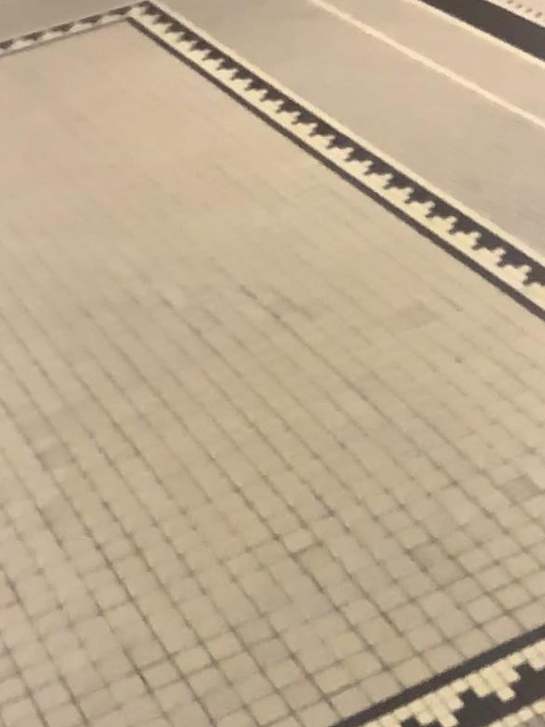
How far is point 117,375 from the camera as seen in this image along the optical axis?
97.4 inches

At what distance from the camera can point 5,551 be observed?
2.12m

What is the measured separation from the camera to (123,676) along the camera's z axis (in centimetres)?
187

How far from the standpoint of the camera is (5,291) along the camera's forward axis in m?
2.77

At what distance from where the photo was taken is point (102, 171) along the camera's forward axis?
3137mm

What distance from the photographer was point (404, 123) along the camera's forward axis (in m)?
3.14

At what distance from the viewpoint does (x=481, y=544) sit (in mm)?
2000

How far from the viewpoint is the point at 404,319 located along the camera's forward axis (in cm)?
250
